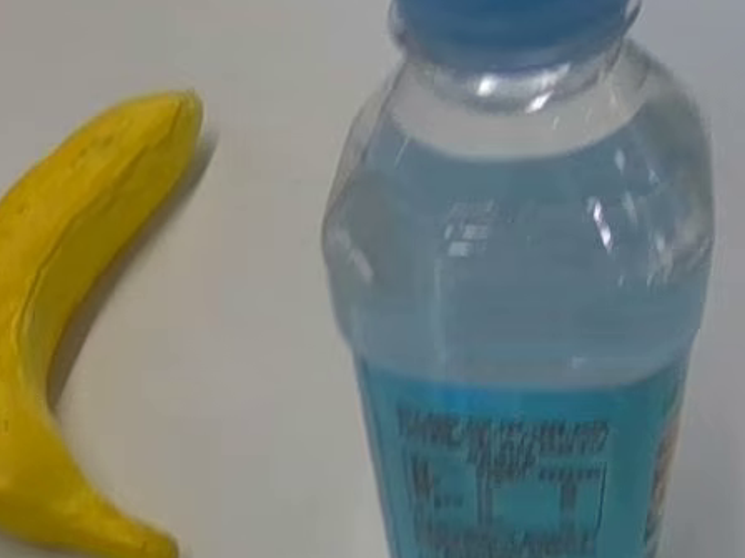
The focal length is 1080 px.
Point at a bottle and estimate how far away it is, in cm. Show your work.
Position in the image: (514, 239)
Edges: (326, 214), (707, 275)
Apparent size = √((707 − 326)² + (275 − 214)²) = 386 px
Physical size ≈ 5.8 cm
Distance from the camera = focal length × physical size / apparent size = 1080 × 5.8 / 386 = 16.2 cm
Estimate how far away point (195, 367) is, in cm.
33.0
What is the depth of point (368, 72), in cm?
41.8
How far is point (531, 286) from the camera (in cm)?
15.3
